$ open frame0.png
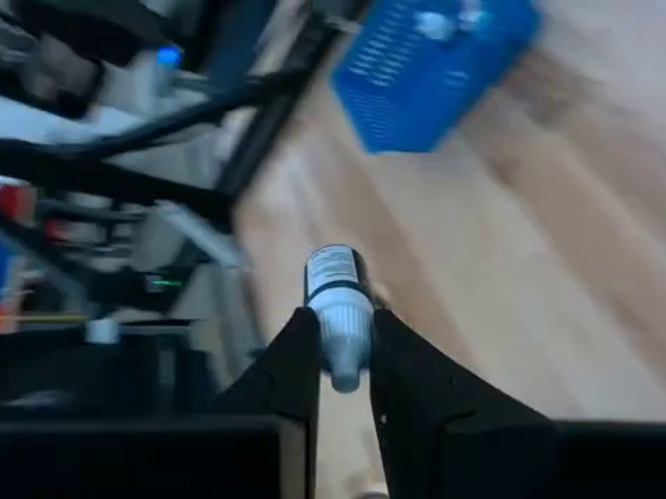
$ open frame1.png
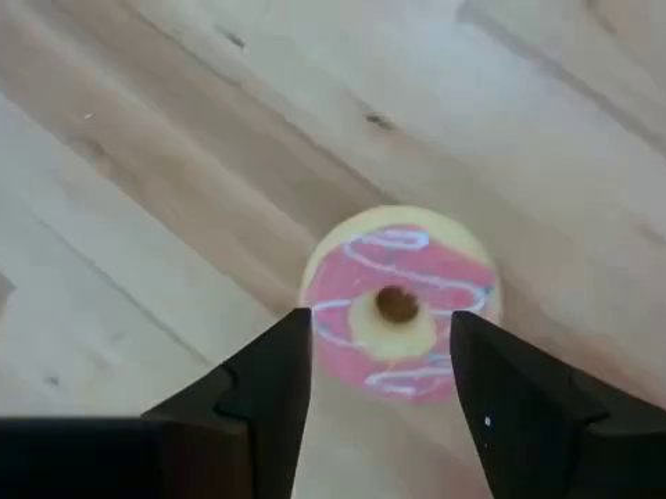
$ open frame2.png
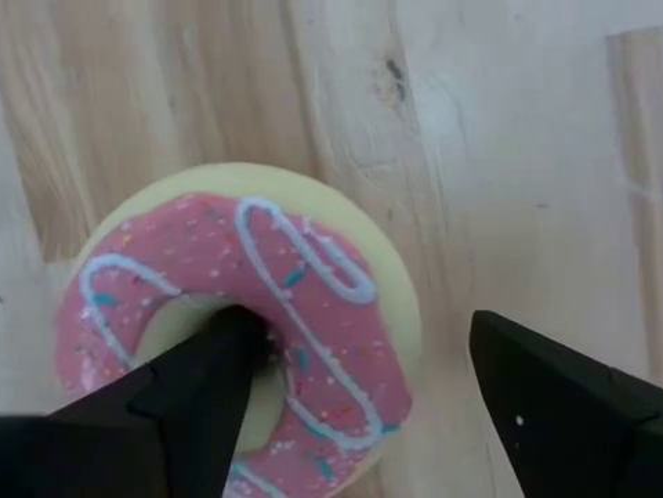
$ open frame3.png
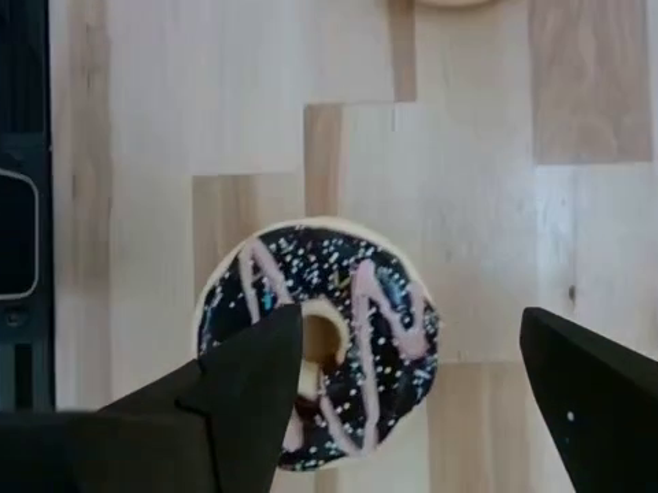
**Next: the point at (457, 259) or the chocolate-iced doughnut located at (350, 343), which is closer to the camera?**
the chocolate-iced doughnut located at (350, 343)

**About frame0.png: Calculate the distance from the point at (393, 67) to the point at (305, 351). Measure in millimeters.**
389 millimetres

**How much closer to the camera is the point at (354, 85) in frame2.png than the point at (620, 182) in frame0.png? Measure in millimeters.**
154 millimetres

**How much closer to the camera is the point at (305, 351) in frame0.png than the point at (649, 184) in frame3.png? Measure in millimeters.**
74 millimetres

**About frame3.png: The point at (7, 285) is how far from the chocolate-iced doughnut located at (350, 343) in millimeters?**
113 millimetres

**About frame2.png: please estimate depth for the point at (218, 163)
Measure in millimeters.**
113 millimetres

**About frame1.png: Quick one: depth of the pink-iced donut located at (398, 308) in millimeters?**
184 millimetres

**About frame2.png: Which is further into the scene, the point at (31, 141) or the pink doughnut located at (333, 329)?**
the point at (31, 141)

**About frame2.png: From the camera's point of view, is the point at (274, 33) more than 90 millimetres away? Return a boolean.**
true

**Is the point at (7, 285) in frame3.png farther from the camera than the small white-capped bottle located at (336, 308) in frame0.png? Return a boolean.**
true

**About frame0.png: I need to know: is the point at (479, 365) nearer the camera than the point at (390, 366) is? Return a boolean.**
false

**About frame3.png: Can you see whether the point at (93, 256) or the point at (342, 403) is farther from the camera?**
the point at (93, 256)

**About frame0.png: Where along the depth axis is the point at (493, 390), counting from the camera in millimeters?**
69 millimetres

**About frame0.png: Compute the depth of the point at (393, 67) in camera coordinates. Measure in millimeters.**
418 millimetres

